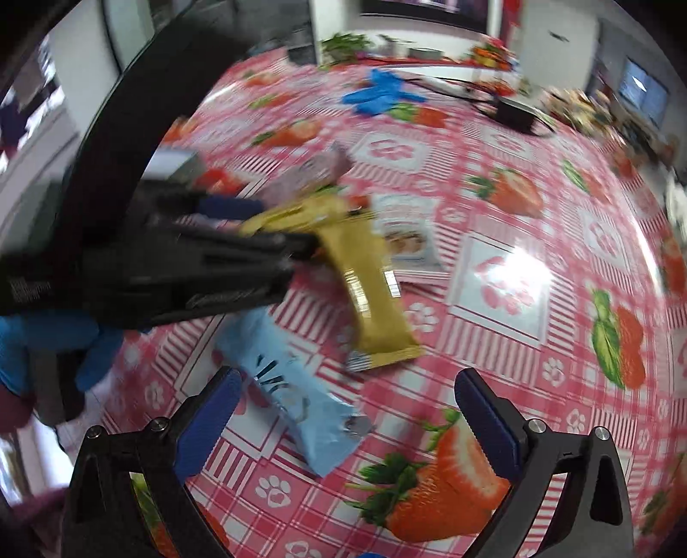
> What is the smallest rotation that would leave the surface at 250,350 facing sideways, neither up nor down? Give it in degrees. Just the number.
87
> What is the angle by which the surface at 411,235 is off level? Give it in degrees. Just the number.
17
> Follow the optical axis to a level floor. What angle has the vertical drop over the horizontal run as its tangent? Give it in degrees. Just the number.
57
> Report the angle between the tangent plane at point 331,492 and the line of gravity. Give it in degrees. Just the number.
90
